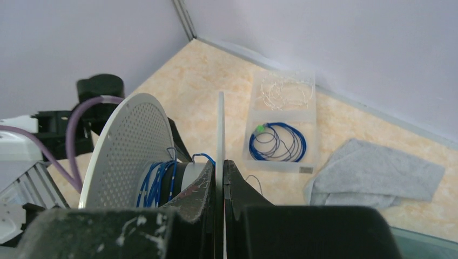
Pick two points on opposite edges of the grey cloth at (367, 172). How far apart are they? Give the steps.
True span ≈ 24.8 cm
Edges: (320, 171), (442, 176)
Span in pixels = √((442 − 320)² + (176 − 171)²) = 122 px
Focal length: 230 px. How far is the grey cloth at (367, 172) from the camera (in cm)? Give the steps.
Depth = focal length × true span ÷ span in pixels = 230 × 24.8 ÷ 122 = 46.8 cm
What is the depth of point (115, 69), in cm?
82.7
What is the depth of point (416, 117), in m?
0.560
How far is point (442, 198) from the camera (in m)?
0.470
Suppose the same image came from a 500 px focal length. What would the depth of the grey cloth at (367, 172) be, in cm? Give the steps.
Depth = focal length × true span ÷ span in pixels = 500 × 24.8 ÷ 122 = 101.6 cm
